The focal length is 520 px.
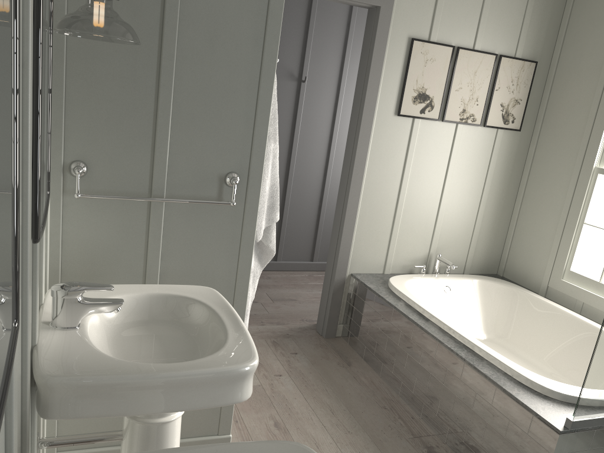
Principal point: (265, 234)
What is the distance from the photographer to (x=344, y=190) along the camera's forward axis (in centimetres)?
333

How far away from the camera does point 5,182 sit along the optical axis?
57 centimetres

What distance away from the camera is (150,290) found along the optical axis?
1678mm

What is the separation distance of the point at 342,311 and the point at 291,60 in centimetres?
211

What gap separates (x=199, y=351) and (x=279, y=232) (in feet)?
10.7

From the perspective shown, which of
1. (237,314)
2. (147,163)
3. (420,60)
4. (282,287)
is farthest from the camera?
(282,287)

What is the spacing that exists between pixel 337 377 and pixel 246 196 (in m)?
1.53

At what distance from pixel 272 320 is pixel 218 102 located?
2.16 metres

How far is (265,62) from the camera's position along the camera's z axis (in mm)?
1871

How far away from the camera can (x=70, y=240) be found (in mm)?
1835

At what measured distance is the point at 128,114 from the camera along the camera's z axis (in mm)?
1776

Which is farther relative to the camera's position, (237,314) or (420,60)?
(420,60)

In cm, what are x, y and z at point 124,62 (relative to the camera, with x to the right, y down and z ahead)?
(-47, -57, 173)

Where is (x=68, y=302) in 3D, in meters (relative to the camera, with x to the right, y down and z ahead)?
(-0.51, 0.18, 1.34)

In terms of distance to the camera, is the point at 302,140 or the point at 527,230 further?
the point at 302,140

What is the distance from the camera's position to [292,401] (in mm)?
2758

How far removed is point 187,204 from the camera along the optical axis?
193 cm

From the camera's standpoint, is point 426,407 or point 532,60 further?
point 532,60

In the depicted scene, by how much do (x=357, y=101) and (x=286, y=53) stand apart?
4.27 feet

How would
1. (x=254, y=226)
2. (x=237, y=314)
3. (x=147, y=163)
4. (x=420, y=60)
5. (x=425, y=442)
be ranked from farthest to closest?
(x=420, y=60)
(x=425, y=442)
(x=254, y=226)
(x=147, y=163)
(x=237, y=314)

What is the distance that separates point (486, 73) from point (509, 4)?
0.43 metres

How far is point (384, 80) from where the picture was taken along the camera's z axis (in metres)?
3.17

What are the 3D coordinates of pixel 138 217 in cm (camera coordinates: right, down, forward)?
(-46, -6, 189)
